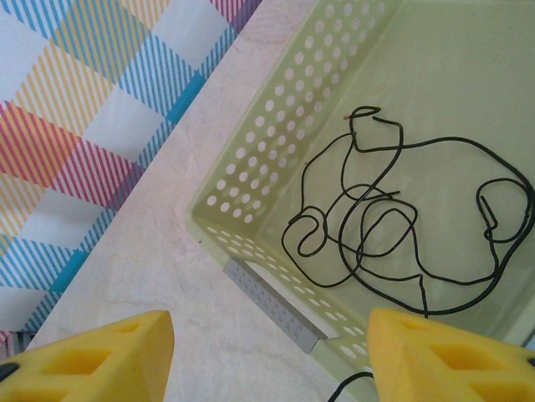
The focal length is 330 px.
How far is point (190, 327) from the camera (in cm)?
32.6
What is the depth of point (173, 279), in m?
0.36
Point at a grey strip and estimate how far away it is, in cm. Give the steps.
Pixel: (302, 331)
Edge pixels: (264, 312), (280, 295)
Size in pixels = sqrt((280 - 264)^2 + (312 - 295)^2) = 23 px
Actual size ≈ 1.3 cm
Depth = focal length * actual size / size in pixels = 330 * 1.3 / 23 = 18.7 cm
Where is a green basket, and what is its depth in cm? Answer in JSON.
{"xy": [446, 67], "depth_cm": 25.9}
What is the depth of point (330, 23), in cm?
26.6
